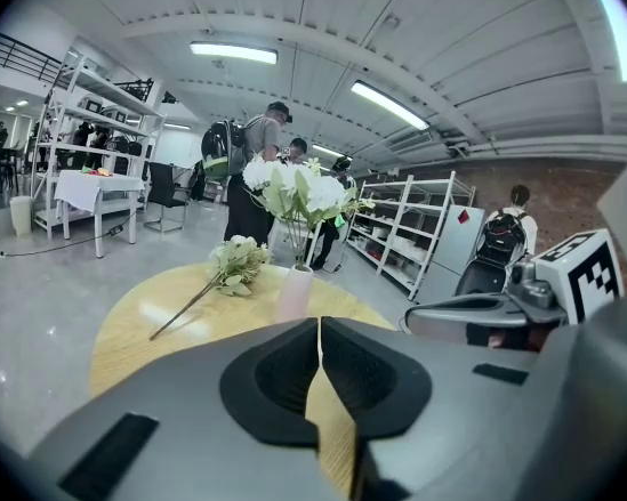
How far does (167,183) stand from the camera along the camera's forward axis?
1.891 meters

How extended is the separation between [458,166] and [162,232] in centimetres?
510.8

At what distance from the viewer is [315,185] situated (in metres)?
0.235

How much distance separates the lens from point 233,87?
2475mm

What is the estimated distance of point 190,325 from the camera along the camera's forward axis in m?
0.245

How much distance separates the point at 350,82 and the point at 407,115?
1.016m

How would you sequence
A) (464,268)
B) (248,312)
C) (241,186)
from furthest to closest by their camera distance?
(464,268)
(241,186)
(248,312)

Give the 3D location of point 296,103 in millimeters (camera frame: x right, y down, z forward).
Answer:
(-371, -2990, 2807)

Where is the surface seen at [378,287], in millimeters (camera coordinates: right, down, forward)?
(1043, 600, 2664)

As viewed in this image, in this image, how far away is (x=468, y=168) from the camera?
2.181m

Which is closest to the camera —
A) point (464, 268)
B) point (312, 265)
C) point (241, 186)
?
point (241, 186)

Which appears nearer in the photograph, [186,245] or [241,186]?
[241,186]

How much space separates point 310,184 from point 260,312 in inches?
10.86

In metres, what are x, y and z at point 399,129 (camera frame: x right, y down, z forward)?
(1.714, -2.404, 2.749)

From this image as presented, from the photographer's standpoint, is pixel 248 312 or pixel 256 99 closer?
pixel 248 312

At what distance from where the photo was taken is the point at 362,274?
118.88 inches

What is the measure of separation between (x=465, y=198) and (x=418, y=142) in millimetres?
1345

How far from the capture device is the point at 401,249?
9.284 feet

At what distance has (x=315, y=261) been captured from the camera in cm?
258.5

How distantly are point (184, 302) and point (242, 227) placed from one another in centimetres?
116.4

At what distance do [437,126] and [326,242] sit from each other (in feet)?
9.155

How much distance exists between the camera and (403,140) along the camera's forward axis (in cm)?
285.7

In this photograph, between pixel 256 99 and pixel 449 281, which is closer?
pixel 449 281
